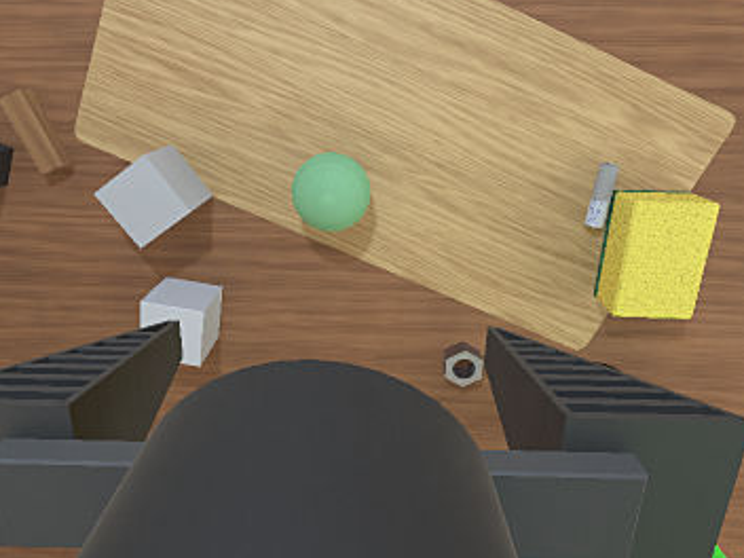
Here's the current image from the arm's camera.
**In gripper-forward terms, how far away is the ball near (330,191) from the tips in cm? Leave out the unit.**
22.1

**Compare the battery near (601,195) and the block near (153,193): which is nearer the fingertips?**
block

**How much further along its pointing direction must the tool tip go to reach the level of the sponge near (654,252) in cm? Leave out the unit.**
23.3

